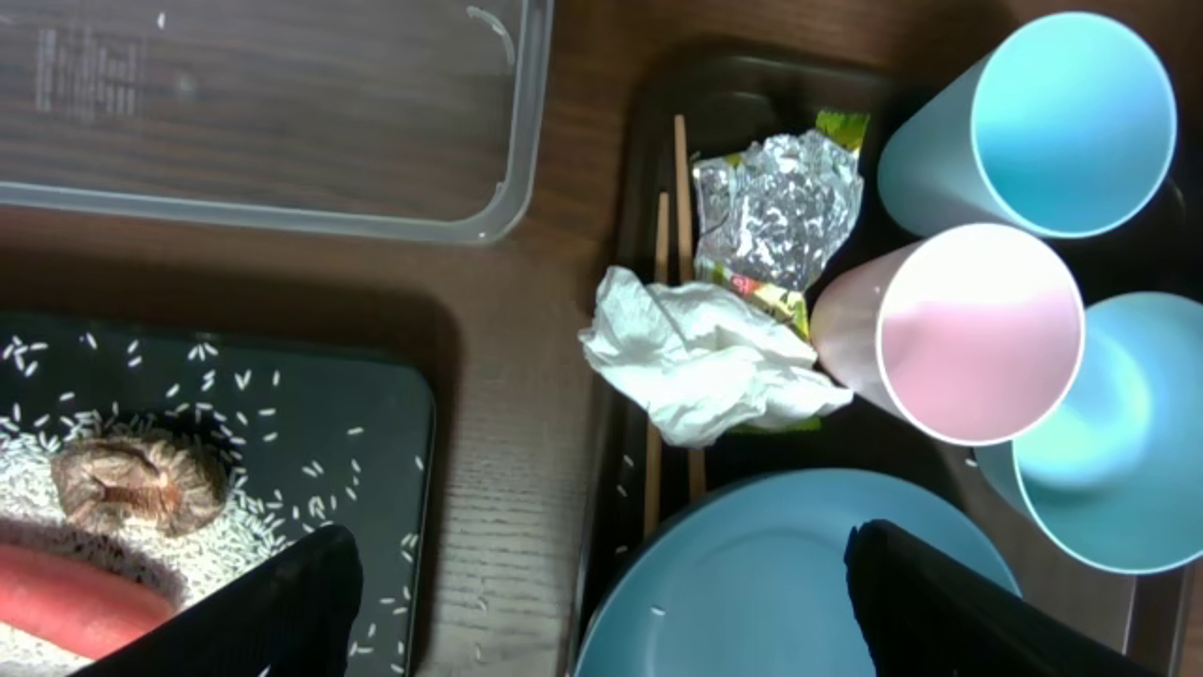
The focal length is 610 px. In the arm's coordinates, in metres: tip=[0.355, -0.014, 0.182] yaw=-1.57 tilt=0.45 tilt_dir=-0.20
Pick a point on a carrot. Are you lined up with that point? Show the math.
Carrot: pixel (68, 602)
Going straight down, the gripper lands at: (564, 406)
Offset right in the picture ≈ -0.198 m
Offset up in the picture ≈ -0.076 m
Picture right, in the arm's axes = (cos(yaw), sin(yaw)) = (cos(-1.57), sin(-1.57)) = (0.001, -1.000)
Picture up, in the arm's axes = (-sin(yaw), cos(yaw)) = (1.000, 0.001)
Move = offset right × picture right + offset up × picture up = -0.198 × (0.001, -1.000) + (-0.076) × (1.000, 0.001) = (-0.076, 0.198) m
Goal = tip + move = (0.355, -0.014) + (-0.076, 0.198) = (0.279, 0.184) m
Distance to move = √((-0.076)² + 0.198²) = 0.212 m
Lined up (within 0.02 m)? 0.212 ≥ 0.02, so no
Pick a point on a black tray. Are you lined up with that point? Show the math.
Black tray: pixel (749, 93)
Going straight down, the gripper lands at: (564, 406)
Offset right in the picture ≈ 0.084 m
Offset up in the picture ≈ 0.147 m
Picture right, in the arm's axes = (cos(yaw), sin(yaw)) = (cos(-1.57), sin(-1.57)) = (0.001, -1.000)
Picture up, in the arm's axes = (-sin(yaw), cos(yaw)) = (1.000, 0.001)
Move = offset right × picture right + offset up × picture up = 0.084 × (0.001, -1.000) + 0.147 × (1.000, 0.001) = (0.147, -0.084) m
Goal = tip + move = (0.355, -0.014) + (0.147, -0.084) = (0.502, -0.098) m
Distance to move = √(0.147² + (-0.084)²) = 0.169 m
Lined up (within 0.02 m)? 0.169 ≥ 0.02, so no
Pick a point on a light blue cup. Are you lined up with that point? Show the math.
Light blue cup: pixel (1034, 151)
Going straight down, the gripper lands at: (564, 406)
Offset right in the picture ≈ 0.197 m
Offset up in the picture ≈ 0.114 m
Picture right, in the arm's axes = (cos(yaw), sin(yaw)) = (cos(-1.57), sin(-1.57)) = (0.001, -1.000)
Picture up, in the arm's axes = (-sin(yaw), cos(yaw)) = (1.000, 0.001)
Move = offset right × picture right + offset up × picture up = 0.197 × (0.001, -1.000) + 0.114 × (1.000, 0.001) = (0.114, -0.197) m
Goal = tip + move = (0.355, -0.014) + (0.114, -0.197) = (0.469, -0.211) m
Distance to move = √(0.114² + (-0.197)²) = 0.228 m
Lined up (within 0.02 m)? 0.228 ≥ 0.02, so no
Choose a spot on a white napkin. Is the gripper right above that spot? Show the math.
White napkin: pixel (707, 363)
Going straight down, the gripper lands at: (564, 406)
Offset right in the picture ≈ 0.058 m
Offset up in the picture ≈ 0.022 m
Picture right, in the arm's axes = (cos(yaw), sin(yaw)) = (cos(-1.57), sin(-1.57)) = (0.001, -1.000)
Picture up, in the arm's axes = (-sin(yaw), cos(yaw)) = (1.000, 0.001)
Move = offset right × picture right + offset up × picture up = 0.058 × (0.001, -1.000) + 0.022 × (1.000, 0.001) = (0.022, -0.058) m
Goal = tip + move = (0.355, -0.014) + (0.022, -0.058) = (0.377, -0.072) m
Distance to move = √(0.022² + (-0.058)²) = 0.062 m
Lined up (within 0.02 m)? 0.062 ≥ 0.02, so no
